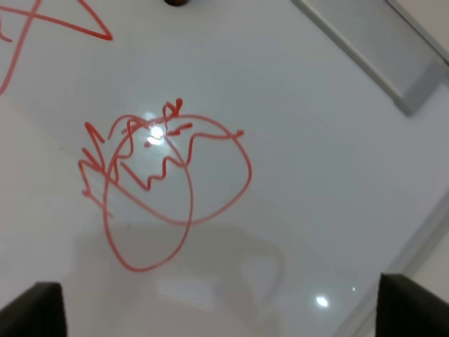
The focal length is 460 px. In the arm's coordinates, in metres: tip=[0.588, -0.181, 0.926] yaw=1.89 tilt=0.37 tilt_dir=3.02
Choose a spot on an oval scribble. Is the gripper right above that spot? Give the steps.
Oval scribble: pixel (164, 183)
Where the gripper would land: (157, 211)
Gap right in the picture: about 0.005 m
Gap up in the picture: about 0.018 m
Picture right, in the arm's axes = (cos(yaw), sin(yaw)) = (cos(1.89), sin(1.89)) = (-0.314, 0.949)
Picture up, in the arm's axes = (-sin(yaw), cos(yaw)) = (-0.949, -0.314)
Move = gap right * picture right + gap up * picture up = 0.005 * (-0.314, 0.949) + 0.018 * (-0.949, -0.314) = (-0.019, -0.001) m
Target = tip + move = (0.588, -0.181) + (-0.019, -0.001) = (0.569, -0.182) m
Distance to move = sqrt((-0.019)^2 + (-0.001)^2) = 0.019 m
Lined up (within 0.02 m)? 0.019 < 0.02, so yes
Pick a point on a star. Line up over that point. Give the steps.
Star: pixel (8, 39)
Where the gripper would land: (157, 211)
Gap right in the picture: about -0.088 m
Gap up in the picture: about 0.106 m
Picture right, in the arm's axes = (cos(yaw), sin(yaw)) = (cos(1.89), sin(1.89)) = (-0.314, 0.949)
Picture up, in the arm's axes = (-sin(yaw), cos(yaw)) = (-0.949, -0.314)
Move = gap right * picture right + gap up * picture up = -0.088 * (-0.314, 0.949) + 0.106 * (-0.949, -0.314) = (-0.073, -0.117) m
Target = tip + move = (0.588, -0.181) + (-0.073, -0.117) = (0.515, -0.298) m
Distance to move = sqrt((-0.073)^2 + (-0.117)^2) = 0.138 m
Lined up before moving (within 0.02 m)? 0.138 >= 0.02, so no
